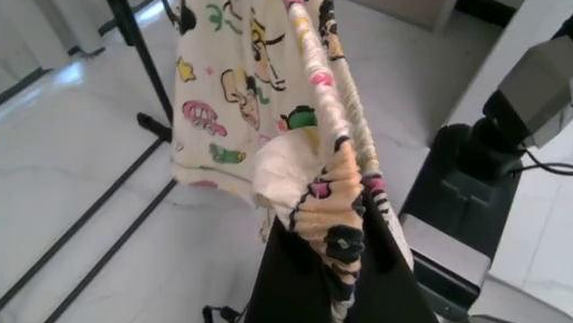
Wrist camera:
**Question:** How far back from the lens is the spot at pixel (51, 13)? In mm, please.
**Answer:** 1247 millimeters.

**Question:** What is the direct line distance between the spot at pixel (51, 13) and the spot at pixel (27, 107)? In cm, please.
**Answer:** 34.1 centimeters.

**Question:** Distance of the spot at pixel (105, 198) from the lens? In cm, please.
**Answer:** 109.7 centimeters.

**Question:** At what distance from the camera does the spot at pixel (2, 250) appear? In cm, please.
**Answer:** 101.5 centimeters.

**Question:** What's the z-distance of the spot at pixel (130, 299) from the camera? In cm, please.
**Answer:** 94.5 centimeters.

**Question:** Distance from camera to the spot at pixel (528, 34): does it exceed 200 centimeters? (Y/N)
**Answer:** N.

